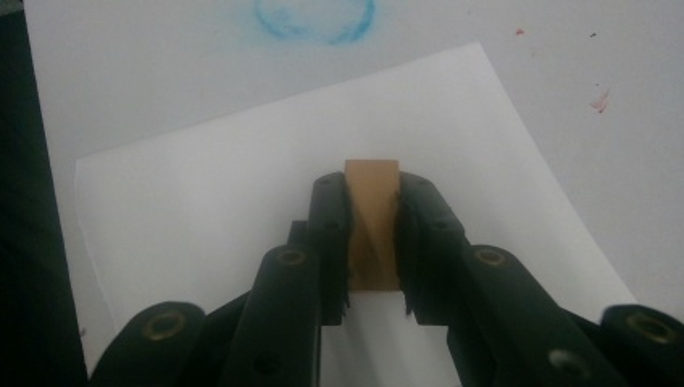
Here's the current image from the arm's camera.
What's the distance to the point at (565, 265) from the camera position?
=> It's roughly 11.5 cm from the lens.
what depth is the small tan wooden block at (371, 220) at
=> Estimated at 9.5 cm.
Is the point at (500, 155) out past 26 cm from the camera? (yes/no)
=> no
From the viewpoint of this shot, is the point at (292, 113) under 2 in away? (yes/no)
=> no
